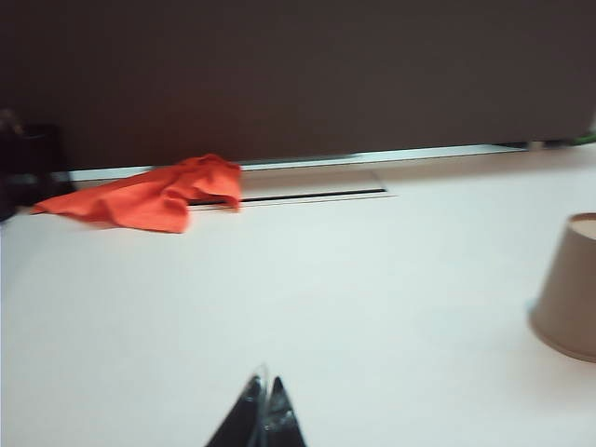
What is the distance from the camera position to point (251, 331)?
0.354m

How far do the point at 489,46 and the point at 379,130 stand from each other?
207mm

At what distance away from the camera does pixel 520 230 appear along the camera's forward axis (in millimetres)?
500

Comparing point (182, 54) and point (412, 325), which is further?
point (182, 54)

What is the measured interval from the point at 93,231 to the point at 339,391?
38.5 cm

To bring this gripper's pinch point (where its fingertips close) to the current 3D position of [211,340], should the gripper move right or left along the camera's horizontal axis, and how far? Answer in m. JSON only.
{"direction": "left", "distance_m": 0.068}

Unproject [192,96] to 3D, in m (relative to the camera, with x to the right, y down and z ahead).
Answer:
(-0.171, -0.193, 0.638)

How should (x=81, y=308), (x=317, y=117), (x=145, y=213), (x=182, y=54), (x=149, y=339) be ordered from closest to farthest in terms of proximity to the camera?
(x=149, y=339)
(x=81, y=308)
(x=145, y=213)
(x=182, y=54)
(x=317, y=117)

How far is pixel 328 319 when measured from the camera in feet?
1.196

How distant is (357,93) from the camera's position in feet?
2.185

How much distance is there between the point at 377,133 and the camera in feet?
2.304

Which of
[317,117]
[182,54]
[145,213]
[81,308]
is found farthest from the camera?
[317,117]

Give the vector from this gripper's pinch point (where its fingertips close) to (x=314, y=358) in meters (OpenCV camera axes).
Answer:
(0.016, 0.065, 0.230)

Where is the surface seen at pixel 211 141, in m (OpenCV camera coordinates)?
(-0.150, -0.133, 0.675)

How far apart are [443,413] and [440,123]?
21.14 inches

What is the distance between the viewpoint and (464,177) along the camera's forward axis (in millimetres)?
661

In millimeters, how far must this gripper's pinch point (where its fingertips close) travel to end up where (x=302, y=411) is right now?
207

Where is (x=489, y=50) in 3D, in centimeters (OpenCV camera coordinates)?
(28.5, -27.0, 66.1)

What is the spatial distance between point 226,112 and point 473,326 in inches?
18.77

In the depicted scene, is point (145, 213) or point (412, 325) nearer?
point (412, 325)

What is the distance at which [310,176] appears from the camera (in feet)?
2.247

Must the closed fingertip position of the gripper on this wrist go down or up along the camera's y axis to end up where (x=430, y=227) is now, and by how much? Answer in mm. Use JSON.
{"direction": "up", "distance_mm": 34}

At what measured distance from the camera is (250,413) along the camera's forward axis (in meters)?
0.085

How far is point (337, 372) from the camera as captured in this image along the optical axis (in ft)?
1.023

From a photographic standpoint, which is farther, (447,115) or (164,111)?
(447,115)

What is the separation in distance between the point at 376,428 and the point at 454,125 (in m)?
0.571

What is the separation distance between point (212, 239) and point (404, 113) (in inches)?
15.23
